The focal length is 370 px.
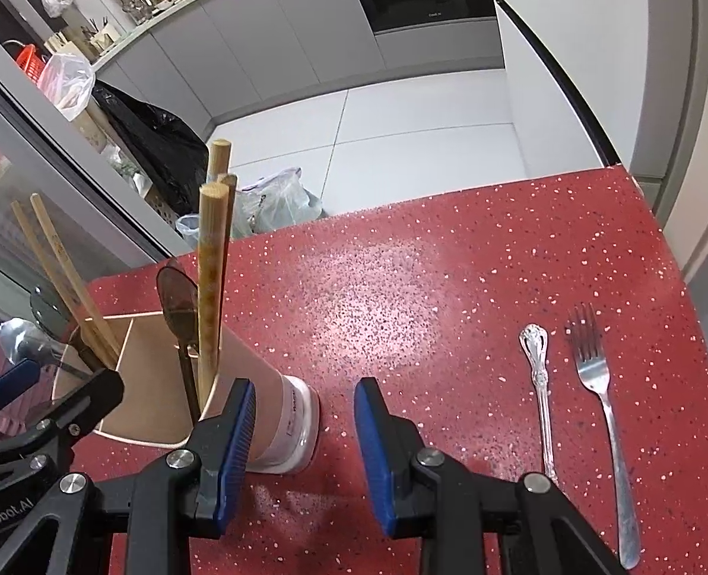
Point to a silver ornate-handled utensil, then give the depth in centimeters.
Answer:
[541, 386], 22.7 centimeters

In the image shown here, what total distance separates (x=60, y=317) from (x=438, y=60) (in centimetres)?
175.7

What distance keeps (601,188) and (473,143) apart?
1.00m

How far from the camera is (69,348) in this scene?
206 mm

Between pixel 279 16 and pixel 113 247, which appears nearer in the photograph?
pixel 113 247

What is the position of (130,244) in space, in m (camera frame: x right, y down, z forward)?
(-0.306, -0.062, 0.433)

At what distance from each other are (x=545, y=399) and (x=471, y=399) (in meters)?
0.06

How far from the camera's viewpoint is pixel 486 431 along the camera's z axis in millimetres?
228

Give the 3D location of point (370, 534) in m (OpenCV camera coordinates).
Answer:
(0.017, 0.170, 0.211)

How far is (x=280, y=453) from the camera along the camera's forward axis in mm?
220

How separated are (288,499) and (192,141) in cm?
81.8

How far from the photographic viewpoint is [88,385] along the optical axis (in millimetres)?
121

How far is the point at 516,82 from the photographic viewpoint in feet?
2.95

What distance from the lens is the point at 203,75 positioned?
161.9 centimetres

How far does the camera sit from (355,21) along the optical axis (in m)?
1.32

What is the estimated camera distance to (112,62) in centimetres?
118.0

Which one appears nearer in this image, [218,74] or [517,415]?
[517,415]

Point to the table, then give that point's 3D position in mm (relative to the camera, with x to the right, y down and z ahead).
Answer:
(431, 279), at (67, -7, 307)

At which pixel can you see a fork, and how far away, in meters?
[594,376], 0.216 meters

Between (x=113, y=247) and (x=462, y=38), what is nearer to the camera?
(x=113, y=247)
